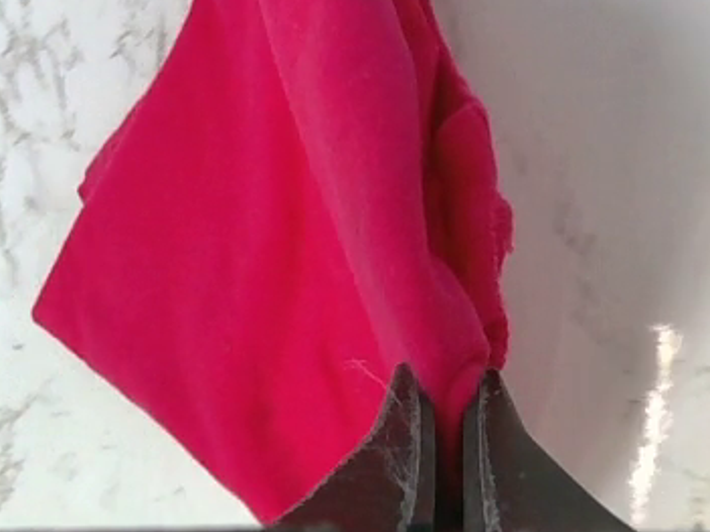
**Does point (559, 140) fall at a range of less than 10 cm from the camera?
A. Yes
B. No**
B.

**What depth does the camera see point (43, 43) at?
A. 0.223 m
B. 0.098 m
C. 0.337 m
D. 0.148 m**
C.

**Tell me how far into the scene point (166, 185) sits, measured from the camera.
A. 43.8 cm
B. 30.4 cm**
B.

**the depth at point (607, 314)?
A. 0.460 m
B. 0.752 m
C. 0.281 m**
C.

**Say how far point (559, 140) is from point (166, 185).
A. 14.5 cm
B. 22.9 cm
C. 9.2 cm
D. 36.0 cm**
A.

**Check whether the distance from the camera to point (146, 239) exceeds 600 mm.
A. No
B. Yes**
A.

